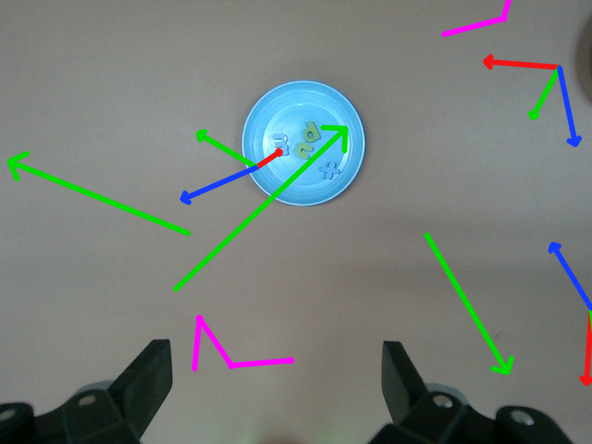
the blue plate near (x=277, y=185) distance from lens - 605 millimeters.
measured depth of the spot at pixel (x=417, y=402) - 108 millimeters.
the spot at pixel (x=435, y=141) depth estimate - 593 millimeters.
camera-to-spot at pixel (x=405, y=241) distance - 622 millimeters.
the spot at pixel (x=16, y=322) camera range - 679 millimeters.
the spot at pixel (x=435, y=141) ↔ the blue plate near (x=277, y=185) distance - 272 millimeters.
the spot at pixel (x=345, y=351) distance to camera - 658 millimeters.
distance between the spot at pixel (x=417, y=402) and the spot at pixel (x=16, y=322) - 821 millimeters.
